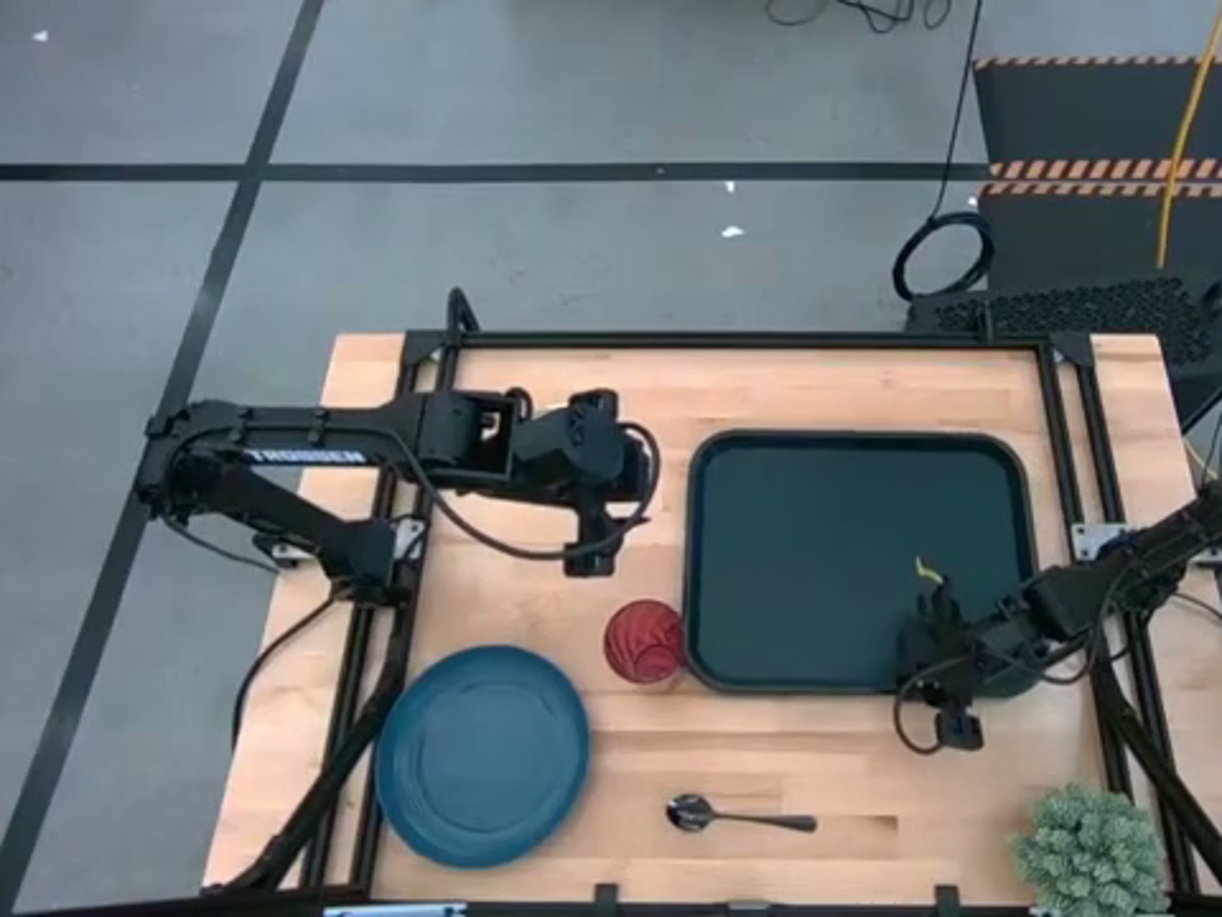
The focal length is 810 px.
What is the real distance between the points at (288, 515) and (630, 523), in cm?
33.5
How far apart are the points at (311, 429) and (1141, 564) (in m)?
0.719
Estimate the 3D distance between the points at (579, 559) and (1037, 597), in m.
0.447
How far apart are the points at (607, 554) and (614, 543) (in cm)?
1.4
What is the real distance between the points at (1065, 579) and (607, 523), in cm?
44.2
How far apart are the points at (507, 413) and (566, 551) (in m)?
0.169
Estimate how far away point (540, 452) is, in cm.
65.4
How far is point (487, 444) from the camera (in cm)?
68.8
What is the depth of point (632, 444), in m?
0.731
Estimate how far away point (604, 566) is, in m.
0.755
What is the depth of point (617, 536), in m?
0.784
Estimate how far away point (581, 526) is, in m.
0.777
